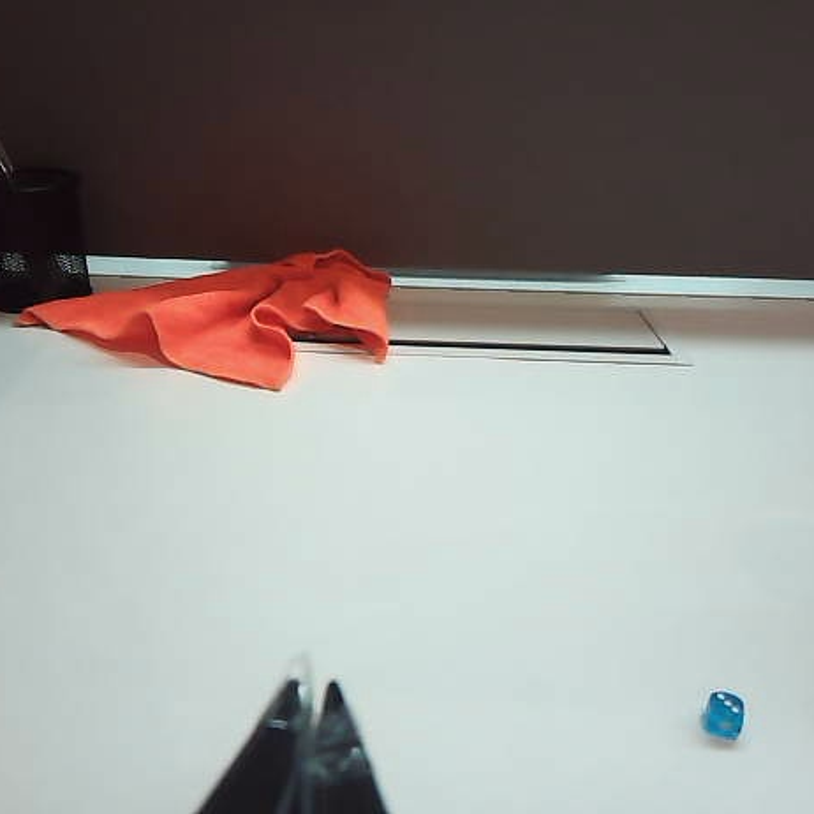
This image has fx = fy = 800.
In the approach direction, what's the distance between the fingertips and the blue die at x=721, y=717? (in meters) Around 0.134 m forward.
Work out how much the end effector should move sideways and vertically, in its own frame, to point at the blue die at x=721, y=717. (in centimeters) It's 12.9 cm right and 16.4 cm down in the gripper's frame.
